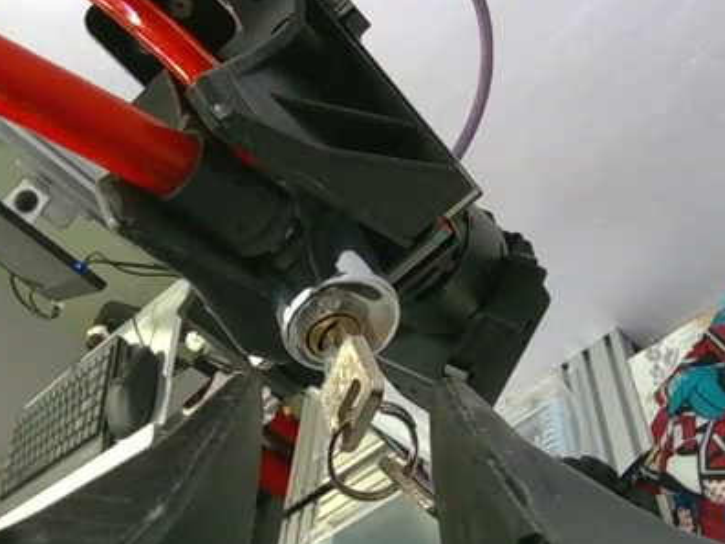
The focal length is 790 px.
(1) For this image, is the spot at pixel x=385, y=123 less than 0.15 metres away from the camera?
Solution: no
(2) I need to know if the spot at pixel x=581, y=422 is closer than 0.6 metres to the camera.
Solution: no
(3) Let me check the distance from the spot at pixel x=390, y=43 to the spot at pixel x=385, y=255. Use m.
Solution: about 0.576 metres
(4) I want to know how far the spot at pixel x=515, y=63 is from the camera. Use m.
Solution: about 0.744 metres
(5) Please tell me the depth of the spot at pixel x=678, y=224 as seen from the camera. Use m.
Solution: about 0.823 metres
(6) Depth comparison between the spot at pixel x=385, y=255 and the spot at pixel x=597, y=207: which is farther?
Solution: the spot at pixel x=597, y=207
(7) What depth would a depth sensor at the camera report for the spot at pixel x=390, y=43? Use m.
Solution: about 0.743 metres
